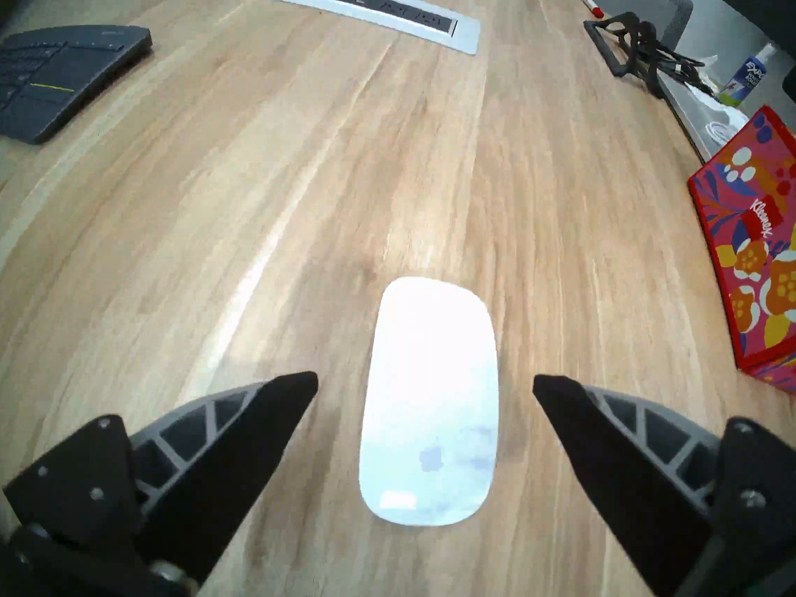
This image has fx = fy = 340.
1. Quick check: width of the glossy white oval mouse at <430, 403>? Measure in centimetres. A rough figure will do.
I'd put it at 6 centimetres.
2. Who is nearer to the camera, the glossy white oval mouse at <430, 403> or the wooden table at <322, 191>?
The glossy white oval mouse sits closer.
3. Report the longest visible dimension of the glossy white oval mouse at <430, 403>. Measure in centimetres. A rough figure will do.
I'd put the glossy white oval mouse at <430, 403> at 12 centimetres.
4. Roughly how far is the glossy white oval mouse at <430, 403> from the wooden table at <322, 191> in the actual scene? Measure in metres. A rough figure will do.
Around 0.14 metres.
